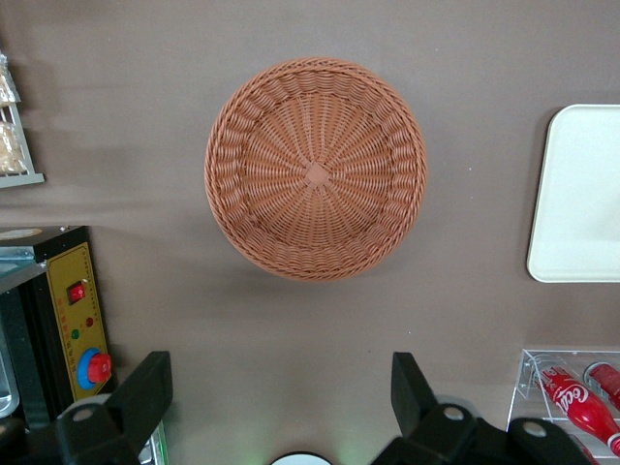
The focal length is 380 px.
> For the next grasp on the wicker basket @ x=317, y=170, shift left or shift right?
right
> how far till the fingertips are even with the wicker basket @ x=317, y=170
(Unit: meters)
0.388 meters
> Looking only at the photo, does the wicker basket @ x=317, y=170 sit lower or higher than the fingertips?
higher
